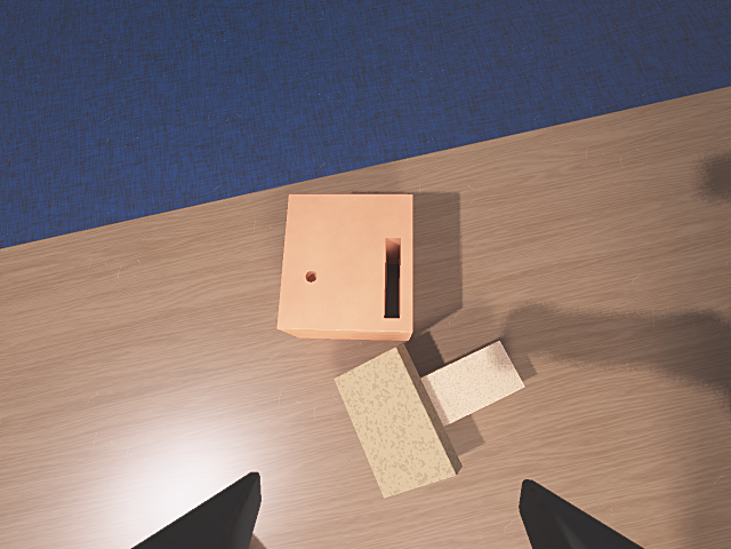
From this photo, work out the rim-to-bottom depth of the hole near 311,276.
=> 10 millimeters.
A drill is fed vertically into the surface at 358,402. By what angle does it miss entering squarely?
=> 28 deg.
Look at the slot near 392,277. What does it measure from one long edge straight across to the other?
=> 13 millimeters.
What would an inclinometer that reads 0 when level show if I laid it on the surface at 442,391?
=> 0 deg.
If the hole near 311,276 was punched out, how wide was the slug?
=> 10 millimeters.
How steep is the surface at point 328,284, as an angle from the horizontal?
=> 0 deg.
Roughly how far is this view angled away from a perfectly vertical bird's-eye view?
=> 15 deg.
